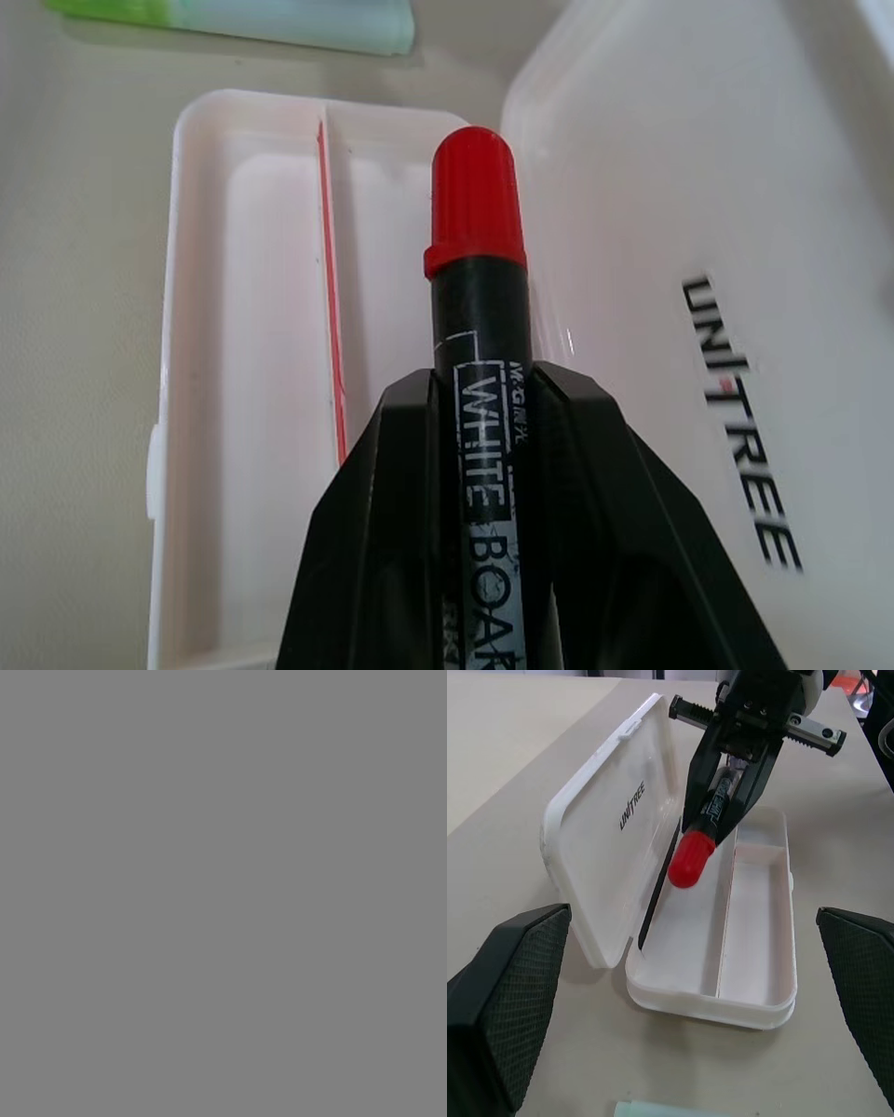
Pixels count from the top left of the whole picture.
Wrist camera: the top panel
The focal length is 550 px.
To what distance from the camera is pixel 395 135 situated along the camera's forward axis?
164 mm

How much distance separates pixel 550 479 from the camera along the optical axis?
7.2 centimetres

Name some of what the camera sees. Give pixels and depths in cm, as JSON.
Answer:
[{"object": "marker", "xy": [473, 225], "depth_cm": 9.8}]

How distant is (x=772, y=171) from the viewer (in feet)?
0.313

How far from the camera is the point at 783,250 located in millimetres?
93

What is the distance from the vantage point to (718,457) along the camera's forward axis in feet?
0.336

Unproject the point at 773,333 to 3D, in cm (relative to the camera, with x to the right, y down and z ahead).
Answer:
(5.8, 0.0, 9.4)

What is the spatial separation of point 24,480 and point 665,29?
0.566 feet

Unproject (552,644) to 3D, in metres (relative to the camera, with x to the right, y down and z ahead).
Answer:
(0.015, 0.042, 0.074)

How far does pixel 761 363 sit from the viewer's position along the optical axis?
0.096 meters

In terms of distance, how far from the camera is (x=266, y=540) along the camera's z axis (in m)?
0.123

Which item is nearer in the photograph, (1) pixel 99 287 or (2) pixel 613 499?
(2) pixel 613 499

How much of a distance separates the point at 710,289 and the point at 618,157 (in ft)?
0.137

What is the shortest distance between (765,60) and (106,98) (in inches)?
6.82

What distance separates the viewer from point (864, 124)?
0.082 metres

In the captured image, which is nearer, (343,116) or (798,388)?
(798,388)

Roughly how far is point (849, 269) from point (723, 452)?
38 mm

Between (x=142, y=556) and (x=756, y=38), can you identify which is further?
(x=142, y=556)
